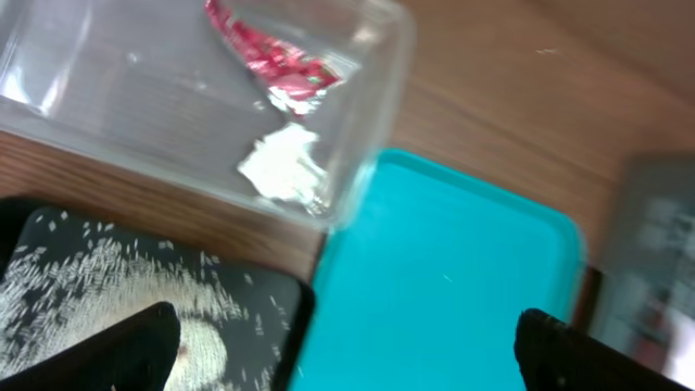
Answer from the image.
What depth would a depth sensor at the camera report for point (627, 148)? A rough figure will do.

47 cm.

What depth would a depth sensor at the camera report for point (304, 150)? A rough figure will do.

35 cm.

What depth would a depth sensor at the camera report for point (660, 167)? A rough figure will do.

42 cm.

